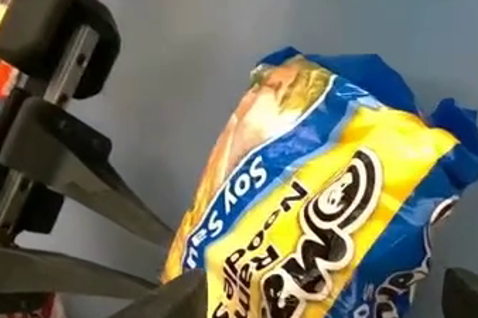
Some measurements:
The gripper's remaining advance to be level with the blue-yellow packet at pixel x=334, y=175 is 13 millimetres.
The gripper is lined up with the blue-yellow packet at pixel x=334, y=175 once it moves 1 millimetre to the left and 25 millimetres up.
